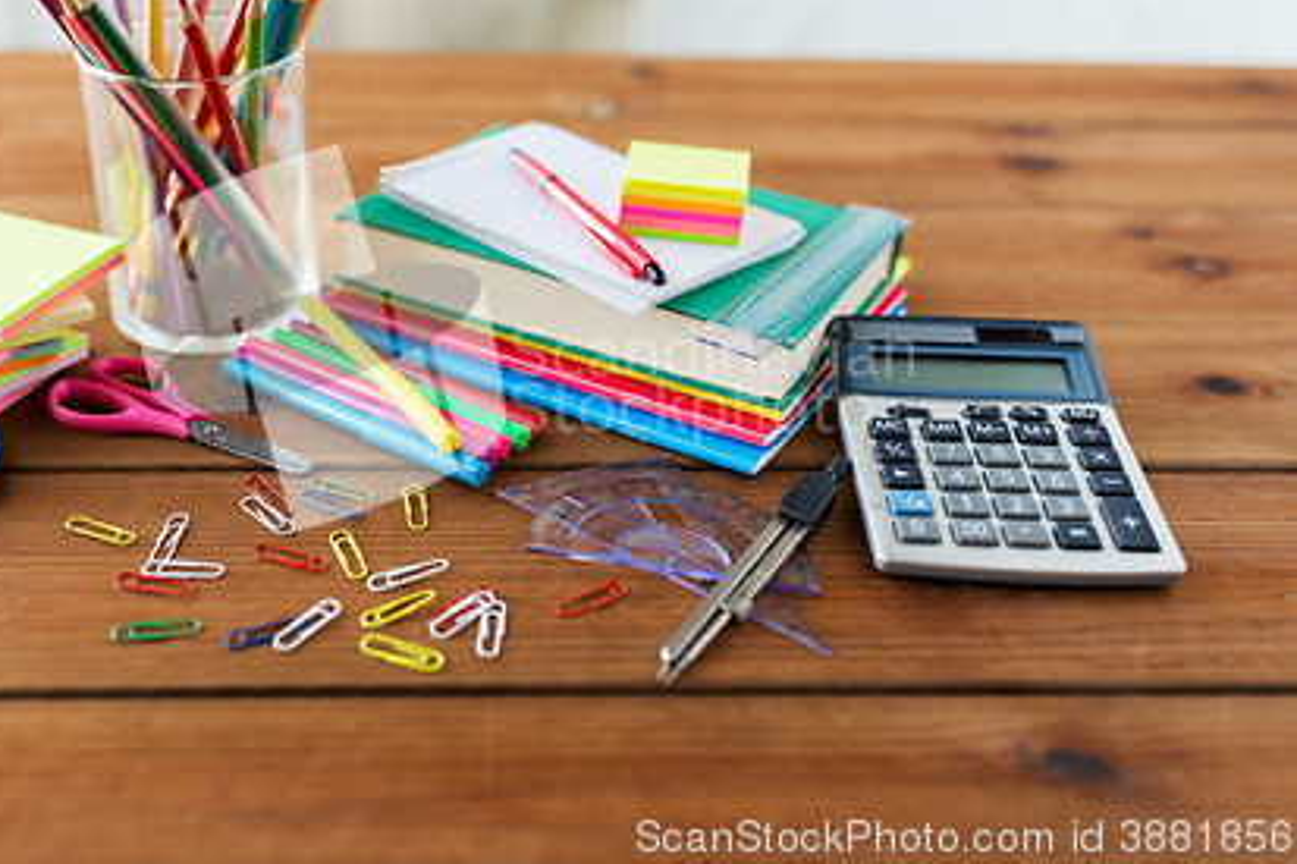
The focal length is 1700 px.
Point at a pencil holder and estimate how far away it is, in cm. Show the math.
Position in the image: (202, 202)
Opposite edges: (208, 20), (218, 350)
Size in pixels = √((218 - 208)² + (350 - 20)²) = 330 px
Actual size ≈ 11.1 cm
Depth = focal length × actual size / size in pixels = 1700 × 11.1 / 330 = 57.2 cm
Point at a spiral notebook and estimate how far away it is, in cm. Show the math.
Position in the image: (554, 234)
Opposite edges: (384, 171), (786, 249)
Size in pixels = √((786 - 384)² + (249 - 171)²) = 409 px
Actual size ≈ 14.2 cm
Depth = focal length × actual size / size in pixels = 1700 × 14.2 / 409 = 59.0 cm
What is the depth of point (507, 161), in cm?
62.1
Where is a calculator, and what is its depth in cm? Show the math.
Position in the image: (993, 453)
Opposite edges: (833, 350), (1179, 576)
Size in pixels = √((1179 - 833)² + (576 - 350)²) = 413 px
Actual size ≈ 12.6 cm
Depth = focal length × actual size / size in pixels = 1700 × 12.6 / 413 = 51.9 cm
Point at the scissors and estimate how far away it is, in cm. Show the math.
Position in the image: (155, 413)
Opposite edges: (54, 384), (309, 463)
Size in pixels = √((309 - 54)² + (463 - 384)²) = 267 px
Actual size ≈ 8.8 cm
Depth = focal length × actual size / size in pixels = 1700 × 8.8 / 267 = 56.0 cm
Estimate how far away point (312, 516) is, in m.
0.520
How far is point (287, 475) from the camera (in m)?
0.538
